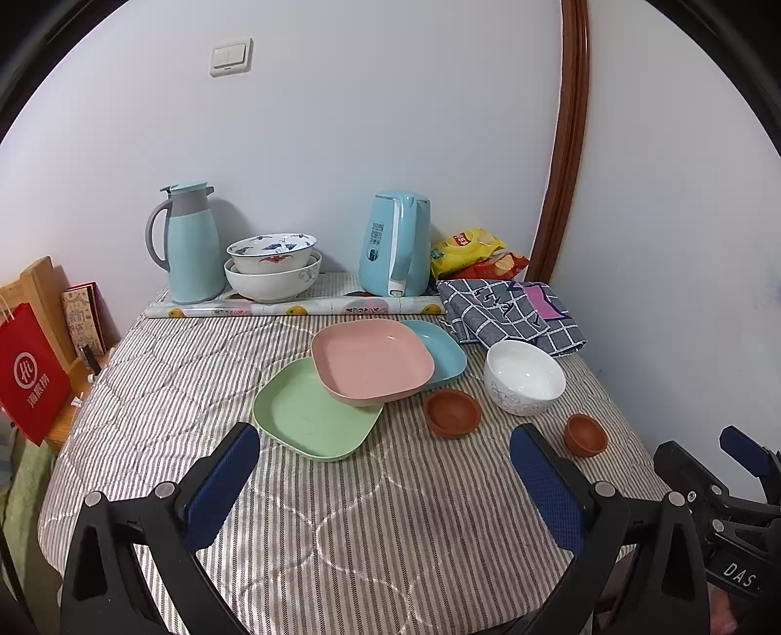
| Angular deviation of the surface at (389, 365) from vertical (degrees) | 79° |
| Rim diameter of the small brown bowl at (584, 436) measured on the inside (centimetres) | 6.4 cm |
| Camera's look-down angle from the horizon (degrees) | 32° |
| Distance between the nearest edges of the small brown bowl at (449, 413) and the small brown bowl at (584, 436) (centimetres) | 12.1 cm |
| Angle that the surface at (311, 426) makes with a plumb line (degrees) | 86° |
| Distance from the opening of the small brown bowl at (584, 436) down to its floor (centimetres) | 1.9 cm |
